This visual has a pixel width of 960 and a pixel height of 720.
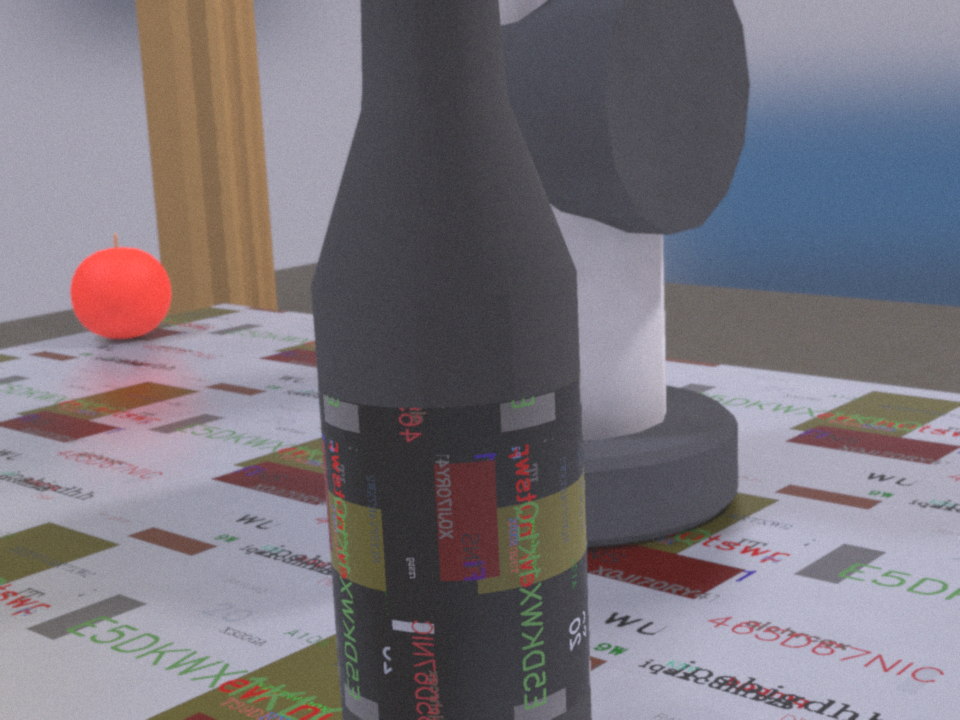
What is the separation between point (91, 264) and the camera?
3.246ft

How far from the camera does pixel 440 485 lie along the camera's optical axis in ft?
0.997

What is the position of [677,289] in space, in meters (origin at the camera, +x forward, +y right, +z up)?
(5.780, 0.795, 0.284)

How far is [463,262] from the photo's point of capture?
0.974 feet

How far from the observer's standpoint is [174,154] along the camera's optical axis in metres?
4.125

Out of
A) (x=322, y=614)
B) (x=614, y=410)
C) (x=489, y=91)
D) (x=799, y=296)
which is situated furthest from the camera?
(x=799, y=296)

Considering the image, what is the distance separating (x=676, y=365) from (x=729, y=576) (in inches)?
13.60

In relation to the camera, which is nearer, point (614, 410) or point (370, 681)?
point (370, 681)

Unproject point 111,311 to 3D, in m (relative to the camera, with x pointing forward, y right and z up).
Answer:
(0.983, -0.252, 0.033)

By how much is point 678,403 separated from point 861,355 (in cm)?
398.2

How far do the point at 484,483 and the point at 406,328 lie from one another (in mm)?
37

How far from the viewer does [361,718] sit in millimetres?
327

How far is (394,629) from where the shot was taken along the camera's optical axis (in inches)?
12.38

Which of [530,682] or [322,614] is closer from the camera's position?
[530,682]

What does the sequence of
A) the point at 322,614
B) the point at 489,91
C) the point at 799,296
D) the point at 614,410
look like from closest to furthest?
the point at 489,91 < the point at 322,614 < the point at 614,410 < the point at 799,296

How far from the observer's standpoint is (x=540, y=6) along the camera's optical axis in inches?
20.77

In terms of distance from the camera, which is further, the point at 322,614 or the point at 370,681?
the point at 322,614

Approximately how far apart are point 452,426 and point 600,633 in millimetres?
189

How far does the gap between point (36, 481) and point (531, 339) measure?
0.433 metres

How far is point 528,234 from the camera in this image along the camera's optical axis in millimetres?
305

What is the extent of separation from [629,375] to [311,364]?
370mm

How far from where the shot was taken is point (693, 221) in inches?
22.01

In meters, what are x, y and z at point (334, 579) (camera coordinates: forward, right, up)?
(0.330, -0.033, -0.050)
